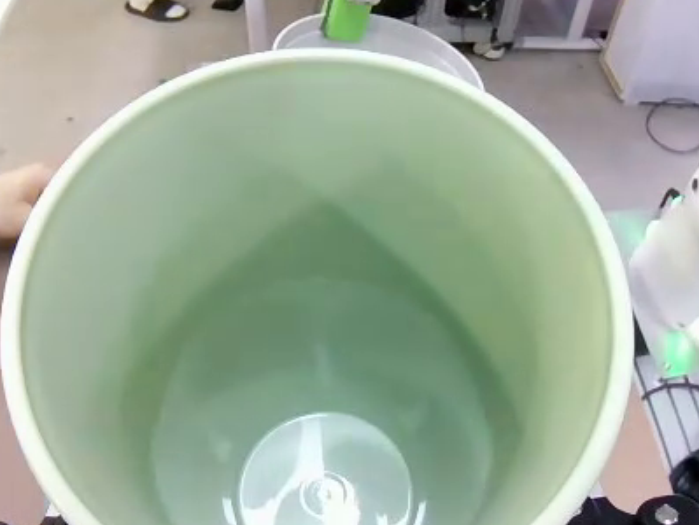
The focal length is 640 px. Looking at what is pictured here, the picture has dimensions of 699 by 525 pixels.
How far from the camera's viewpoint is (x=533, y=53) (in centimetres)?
223.2

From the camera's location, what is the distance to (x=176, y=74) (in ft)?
6.856

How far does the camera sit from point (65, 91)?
204.5cm

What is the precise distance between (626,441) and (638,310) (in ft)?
0.915

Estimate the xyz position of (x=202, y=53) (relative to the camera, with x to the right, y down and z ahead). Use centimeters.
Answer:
(-53.2, -74.8, 215.8)

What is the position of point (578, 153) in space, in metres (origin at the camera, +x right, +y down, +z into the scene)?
(0.738, -0.350, 1.933)

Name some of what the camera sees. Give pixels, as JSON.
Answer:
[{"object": "cup", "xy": [321, 333]}]

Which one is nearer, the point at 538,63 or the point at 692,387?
the point at 692,387

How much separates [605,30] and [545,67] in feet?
1.235

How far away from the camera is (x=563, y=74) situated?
7.110 feet

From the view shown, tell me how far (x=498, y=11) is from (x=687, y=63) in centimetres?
70.1

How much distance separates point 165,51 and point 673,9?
5.806 ft

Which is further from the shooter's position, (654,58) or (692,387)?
(654,58)

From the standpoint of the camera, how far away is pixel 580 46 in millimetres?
2256

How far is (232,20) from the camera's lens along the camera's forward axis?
228.4cm

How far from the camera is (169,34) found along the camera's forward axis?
2232mm

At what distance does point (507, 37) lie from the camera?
6.938ft
